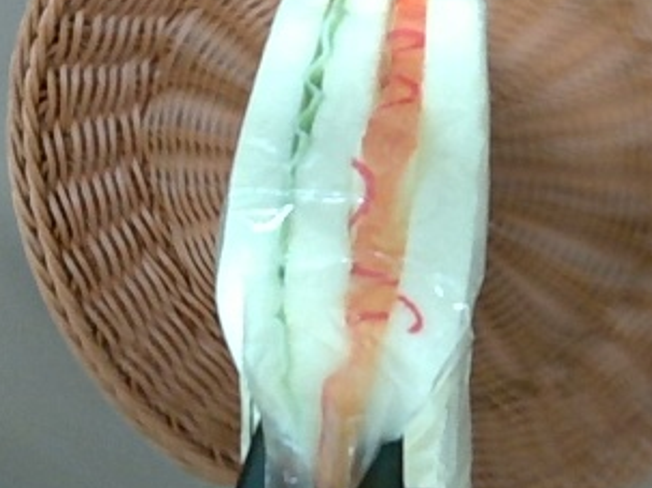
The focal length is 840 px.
The z-distance from the camera to the point at (364, 50) is 7.3 inches.
In this image, the depth of the white triangular sandwich wedge at (356, 261) is roughly 6.2 inches.
Going straight from the white triangular sandwich wedge at (356, 261) to the point at (633, 233) covers 7.9 inches.
